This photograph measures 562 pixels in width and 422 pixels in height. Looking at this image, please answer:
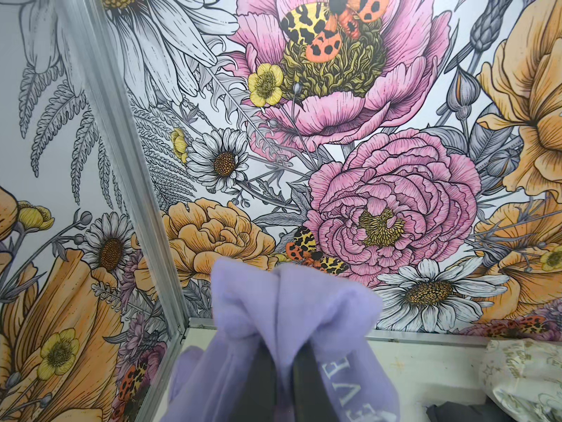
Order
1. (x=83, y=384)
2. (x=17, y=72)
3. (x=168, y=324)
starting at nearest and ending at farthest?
(x=17, y=72) → (x=83, y=384) → (x=168, y=324)

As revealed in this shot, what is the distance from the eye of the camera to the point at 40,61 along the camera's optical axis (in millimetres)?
294

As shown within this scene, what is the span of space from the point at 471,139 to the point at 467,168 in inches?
1.97

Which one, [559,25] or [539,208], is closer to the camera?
[559,25]

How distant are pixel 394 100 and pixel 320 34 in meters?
0.150

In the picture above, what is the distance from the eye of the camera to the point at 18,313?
0.291m

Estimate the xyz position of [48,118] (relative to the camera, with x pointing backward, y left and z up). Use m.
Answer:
(-0.310, 0.303, 0.113)

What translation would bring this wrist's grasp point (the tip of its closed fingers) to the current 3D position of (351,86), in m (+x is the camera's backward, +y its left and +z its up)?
(-0.275, -0.111, 0.233)

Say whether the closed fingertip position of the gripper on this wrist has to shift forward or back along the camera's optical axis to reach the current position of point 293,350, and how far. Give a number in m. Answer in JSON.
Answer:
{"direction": "back", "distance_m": 0.021}

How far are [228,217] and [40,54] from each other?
0.347 meters

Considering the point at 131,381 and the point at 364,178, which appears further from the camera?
the point at 131,381

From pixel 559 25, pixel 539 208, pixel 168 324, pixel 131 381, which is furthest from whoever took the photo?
pixel 168 324

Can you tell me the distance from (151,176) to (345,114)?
1.265ft

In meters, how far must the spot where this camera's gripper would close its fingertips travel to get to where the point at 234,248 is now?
0.471

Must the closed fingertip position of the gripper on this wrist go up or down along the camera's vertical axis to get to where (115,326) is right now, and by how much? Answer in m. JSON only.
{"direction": "down", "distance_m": 0.153}

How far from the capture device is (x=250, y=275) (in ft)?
0.316

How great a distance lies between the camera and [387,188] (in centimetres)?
45.0

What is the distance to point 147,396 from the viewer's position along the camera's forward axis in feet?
1.830

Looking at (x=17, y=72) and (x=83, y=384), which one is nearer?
(x=17, y=72)

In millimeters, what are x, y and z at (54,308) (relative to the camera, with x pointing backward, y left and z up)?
(-334, 310, -125)

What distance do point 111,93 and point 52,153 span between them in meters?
0.130

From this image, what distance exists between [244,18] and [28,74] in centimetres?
27.8

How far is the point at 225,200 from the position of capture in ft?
1.611

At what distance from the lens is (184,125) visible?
1.376 feet

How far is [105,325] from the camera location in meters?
0.427

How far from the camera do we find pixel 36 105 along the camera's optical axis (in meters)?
0.294

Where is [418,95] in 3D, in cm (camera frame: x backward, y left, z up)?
(-36.9, -22.0, 17.2)
